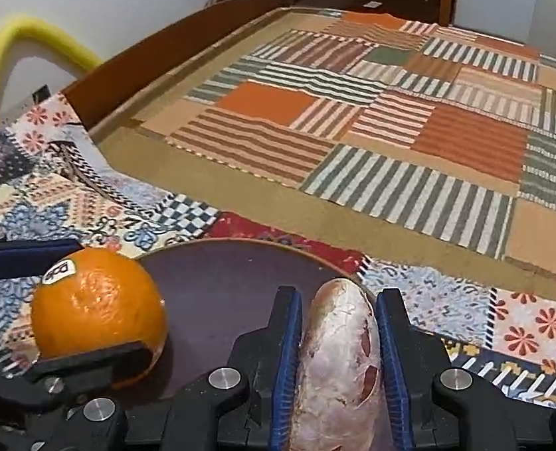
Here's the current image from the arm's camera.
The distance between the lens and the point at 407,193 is 54.8 centimetres.
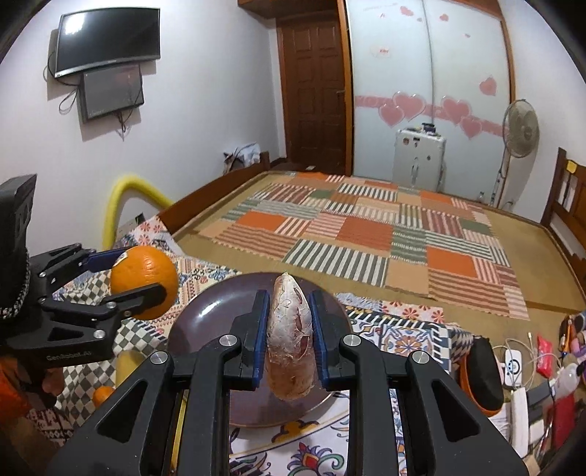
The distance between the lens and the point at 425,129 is 128.1 centimetres.
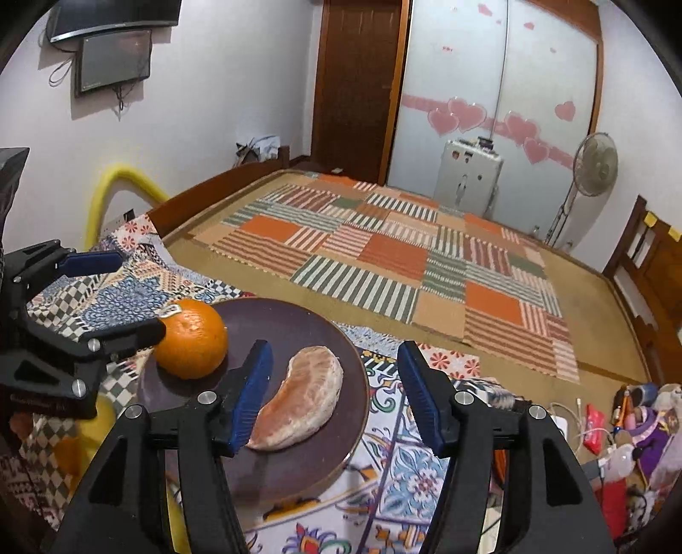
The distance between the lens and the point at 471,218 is 103.4 centimetres.
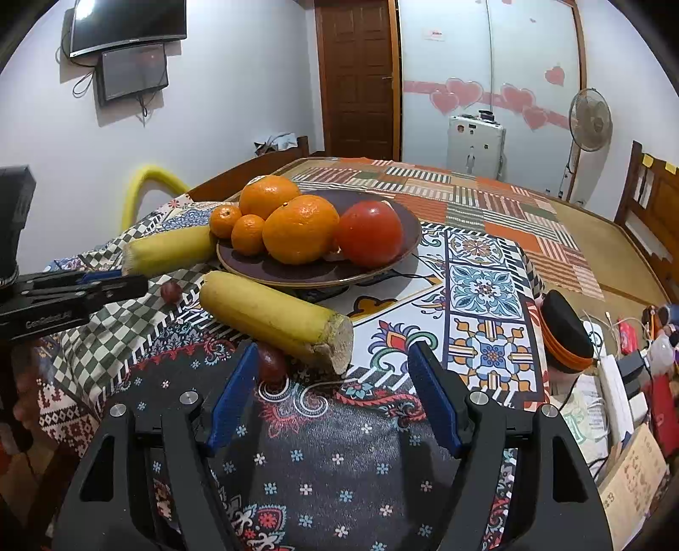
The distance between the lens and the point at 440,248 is 24.9 centimetres.
